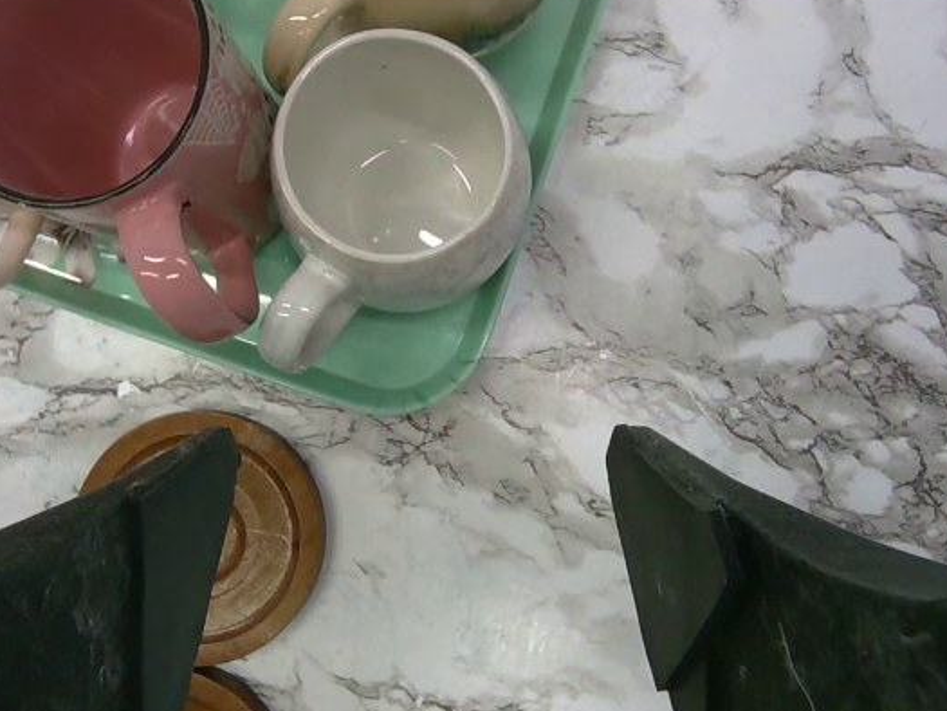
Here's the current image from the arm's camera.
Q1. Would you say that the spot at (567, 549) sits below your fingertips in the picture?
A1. Yep.

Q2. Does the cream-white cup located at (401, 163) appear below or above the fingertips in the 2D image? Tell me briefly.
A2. The cream-white cup located at (401, 163) appears above the fingertips in the 2D image.

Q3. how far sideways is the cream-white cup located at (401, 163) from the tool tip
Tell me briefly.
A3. It comes to 1.3 cm left.

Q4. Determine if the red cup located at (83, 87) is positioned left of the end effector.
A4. Yep

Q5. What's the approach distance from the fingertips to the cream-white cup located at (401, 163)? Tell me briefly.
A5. It's 17.8 cm.

